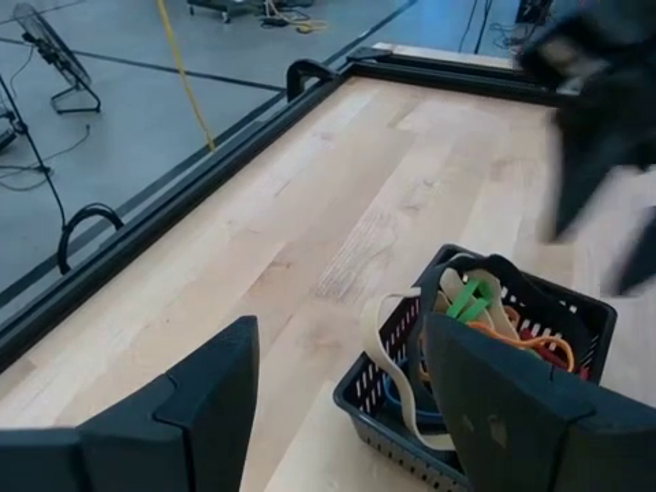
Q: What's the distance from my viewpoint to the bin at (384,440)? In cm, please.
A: 23.3
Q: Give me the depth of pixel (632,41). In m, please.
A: 0.204
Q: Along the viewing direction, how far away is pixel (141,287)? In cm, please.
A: 34.9
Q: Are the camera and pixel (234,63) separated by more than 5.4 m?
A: No.
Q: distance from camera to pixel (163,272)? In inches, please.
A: 14.3
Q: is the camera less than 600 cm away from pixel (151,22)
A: Yes.
